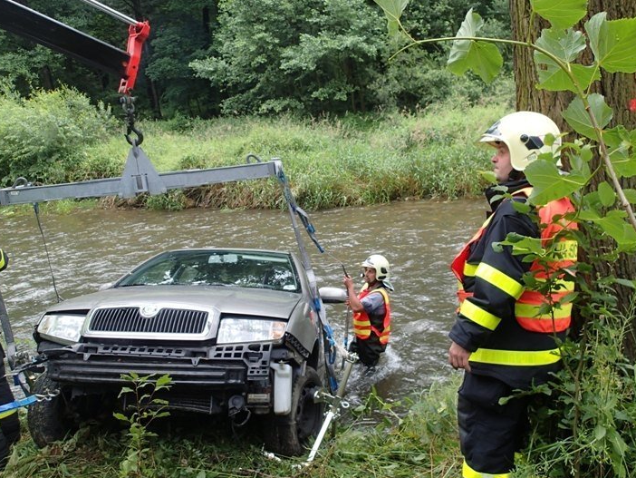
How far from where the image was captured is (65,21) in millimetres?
37678

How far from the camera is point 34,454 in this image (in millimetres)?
3727

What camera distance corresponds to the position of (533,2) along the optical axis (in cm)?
153

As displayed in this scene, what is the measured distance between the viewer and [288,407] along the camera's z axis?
3474 millimetres

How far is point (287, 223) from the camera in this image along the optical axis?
14.4m

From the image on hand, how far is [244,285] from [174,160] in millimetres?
16319

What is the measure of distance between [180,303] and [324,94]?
2433 cm

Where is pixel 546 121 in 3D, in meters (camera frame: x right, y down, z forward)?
(1.07, -0.55, 2.69)

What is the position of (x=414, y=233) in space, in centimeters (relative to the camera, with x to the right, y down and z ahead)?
(207, -12, 1227)

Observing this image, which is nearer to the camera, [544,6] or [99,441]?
[544,6]

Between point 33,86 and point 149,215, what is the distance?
25.9 metres

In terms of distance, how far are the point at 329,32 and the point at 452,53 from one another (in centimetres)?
2578

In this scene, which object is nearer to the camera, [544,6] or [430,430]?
[544,6]

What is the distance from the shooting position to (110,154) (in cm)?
2178

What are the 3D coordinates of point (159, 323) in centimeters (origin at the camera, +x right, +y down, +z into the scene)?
(-97, 52, 352)

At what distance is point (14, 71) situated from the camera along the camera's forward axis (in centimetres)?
3516

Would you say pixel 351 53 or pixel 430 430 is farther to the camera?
pixel 351 53

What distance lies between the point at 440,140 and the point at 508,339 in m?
16.2

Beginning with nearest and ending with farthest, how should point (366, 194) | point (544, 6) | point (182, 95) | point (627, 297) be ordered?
point (544, 6), point (627, 297), point (366, 194), point (182, 95)

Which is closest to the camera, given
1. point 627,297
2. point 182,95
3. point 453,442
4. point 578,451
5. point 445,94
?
point 578,451

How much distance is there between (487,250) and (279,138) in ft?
59.9

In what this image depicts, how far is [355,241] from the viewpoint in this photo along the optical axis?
12120 mm

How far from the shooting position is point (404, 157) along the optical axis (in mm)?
16736
